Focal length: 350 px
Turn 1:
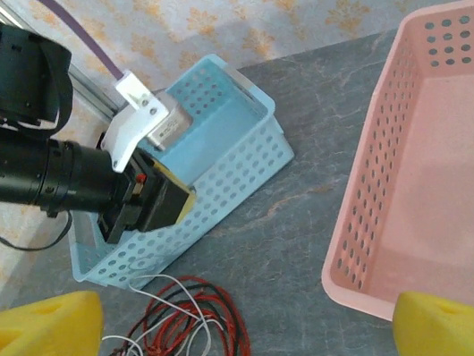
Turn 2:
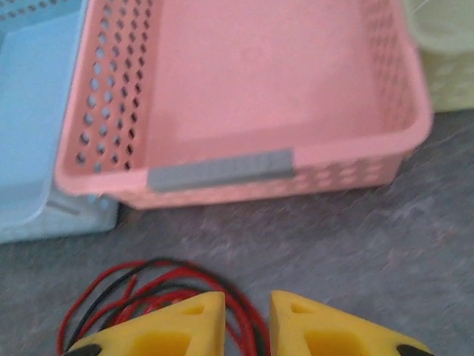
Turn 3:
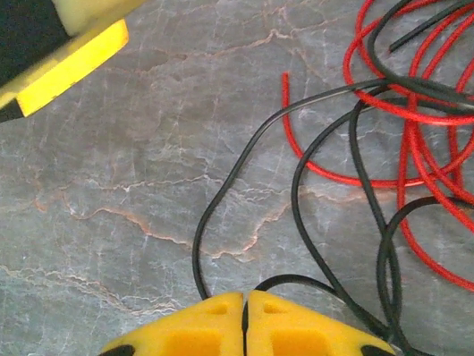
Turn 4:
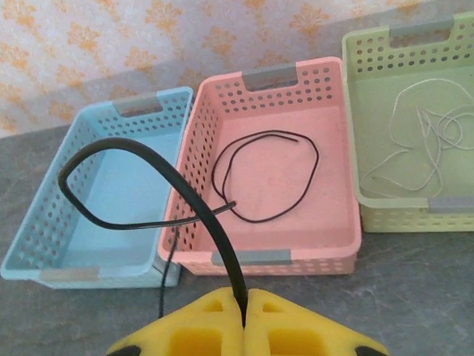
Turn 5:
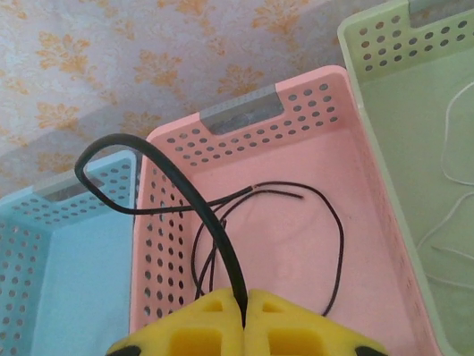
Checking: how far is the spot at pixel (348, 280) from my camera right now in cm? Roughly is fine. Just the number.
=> 30
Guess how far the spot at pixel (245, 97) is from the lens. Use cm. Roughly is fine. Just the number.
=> 33
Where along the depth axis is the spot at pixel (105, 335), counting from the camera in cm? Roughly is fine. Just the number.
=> 37
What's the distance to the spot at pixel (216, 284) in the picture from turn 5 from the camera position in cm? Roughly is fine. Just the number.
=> 34
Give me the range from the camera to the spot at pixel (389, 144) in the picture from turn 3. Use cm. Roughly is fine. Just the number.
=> 16
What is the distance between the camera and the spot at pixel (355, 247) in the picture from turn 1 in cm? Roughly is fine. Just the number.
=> 28
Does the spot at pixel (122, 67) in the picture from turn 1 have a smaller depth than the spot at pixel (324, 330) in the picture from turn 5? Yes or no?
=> No
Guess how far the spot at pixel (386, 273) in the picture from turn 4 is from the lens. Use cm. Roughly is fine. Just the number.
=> 37
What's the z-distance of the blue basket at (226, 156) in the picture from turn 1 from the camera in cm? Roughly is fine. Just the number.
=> 37
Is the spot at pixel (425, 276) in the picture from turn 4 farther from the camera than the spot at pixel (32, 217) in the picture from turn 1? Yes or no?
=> No
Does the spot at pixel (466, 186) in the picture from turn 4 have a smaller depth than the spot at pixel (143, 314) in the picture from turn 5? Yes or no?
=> No
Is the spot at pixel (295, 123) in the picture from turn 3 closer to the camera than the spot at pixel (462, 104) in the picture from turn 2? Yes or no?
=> Yes
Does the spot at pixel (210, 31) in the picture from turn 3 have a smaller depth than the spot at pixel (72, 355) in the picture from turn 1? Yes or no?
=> No
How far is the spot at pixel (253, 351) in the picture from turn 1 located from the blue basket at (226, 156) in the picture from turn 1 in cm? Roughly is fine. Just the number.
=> 19
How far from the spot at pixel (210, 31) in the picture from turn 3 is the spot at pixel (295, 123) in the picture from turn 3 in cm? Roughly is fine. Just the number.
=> 8
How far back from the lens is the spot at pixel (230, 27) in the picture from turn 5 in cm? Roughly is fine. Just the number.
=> 35
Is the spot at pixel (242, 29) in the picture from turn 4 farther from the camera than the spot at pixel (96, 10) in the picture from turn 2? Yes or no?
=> Yes
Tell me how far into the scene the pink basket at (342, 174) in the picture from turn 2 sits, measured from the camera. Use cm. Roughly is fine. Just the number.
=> 21
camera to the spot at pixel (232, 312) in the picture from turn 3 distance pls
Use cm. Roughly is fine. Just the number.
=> 8
